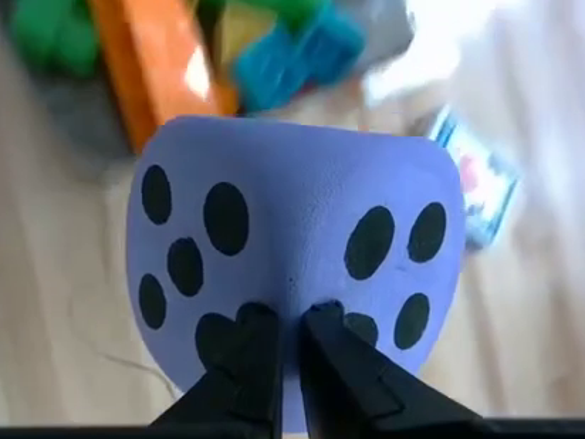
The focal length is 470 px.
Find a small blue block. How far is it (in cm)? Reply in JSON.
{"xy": [332, 41], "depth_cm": 25.5}
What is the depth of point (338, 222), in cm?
10.5
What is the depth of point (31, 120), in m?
0.244
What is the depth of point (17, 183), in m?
0.240
